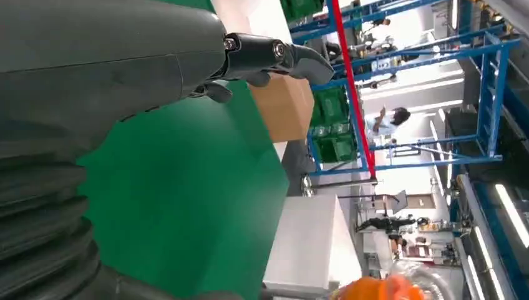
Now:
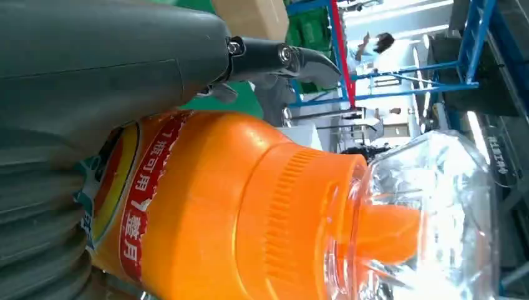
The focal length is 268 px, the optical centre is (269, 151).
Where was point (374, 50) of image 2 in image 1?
[391, 122]
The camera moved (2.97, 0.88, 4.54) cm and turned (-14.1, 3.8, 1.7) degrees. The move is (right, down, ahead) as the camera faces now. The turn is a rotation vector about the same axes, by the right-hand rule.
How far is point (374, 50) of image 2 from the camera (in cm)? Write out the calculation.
Same point in image 1: (391, 122)
Lens distortion: small
With the camera's turn undone = (391, 122) rotated by (14.1, -3.8, -1.7) degrees = (375, 50)
Disparity in x = 375 − 374 = 1 px, too small to triangulate
Depth ≈ 357.9 cm
